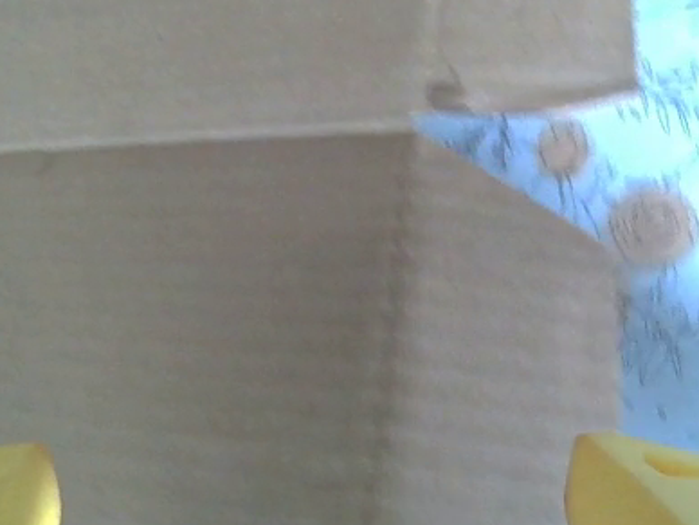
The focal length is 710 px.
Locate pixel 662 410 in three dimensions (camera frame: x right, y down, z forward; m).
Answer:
(0.106, 0.050, 0.251)

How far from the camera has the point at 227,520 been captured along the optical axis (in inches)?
5.93

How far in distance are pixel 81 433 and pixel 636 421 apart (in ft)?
0.613

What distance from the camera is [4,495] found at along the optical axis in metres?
0.080

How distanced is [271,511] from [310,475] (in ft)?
0.037

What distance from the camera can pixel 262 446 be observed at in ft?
0.501

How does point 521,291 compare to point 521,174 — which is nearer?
point 521,291

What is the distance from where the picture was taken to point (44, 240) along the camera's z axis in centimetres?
18.8

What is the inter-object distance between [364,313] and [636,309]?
132 millimetres

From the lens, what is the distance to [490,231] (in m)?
0.157

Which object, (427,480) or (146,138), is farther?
(146,138)

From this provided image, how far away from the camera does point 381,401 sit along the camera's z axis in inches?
5.76

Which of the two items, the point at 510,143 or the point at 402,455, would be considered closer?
the point at 402,455

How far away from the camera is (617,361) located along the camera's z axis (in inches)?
6.14

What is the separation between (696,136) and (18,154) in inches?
8.19

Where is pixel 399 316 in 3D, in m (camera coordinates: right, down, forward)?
(0.010, 0.011, 0.151)

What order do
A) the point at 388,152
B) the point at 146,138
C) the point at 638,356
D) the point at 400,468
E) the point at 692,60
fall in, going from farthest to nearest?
the point at 638,356, the point at 692,60, the point at 146,138, the point at 388,152, the point at 400,468

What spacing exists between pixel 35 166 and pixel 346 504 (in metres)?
0.130

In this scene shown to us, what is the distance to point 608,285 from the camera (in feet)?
0.521

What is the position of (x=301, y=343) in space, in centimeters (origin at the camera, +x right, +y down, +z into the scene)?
(-1.1, 1.8, 15.6)

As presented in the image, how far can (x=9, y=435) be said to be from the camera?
6.83 inches

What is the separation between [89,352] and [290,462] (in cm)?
6.0

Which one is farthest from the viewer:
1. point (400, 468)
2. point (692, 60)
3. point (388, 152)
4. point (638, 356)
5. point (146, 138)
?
point (638, 356)
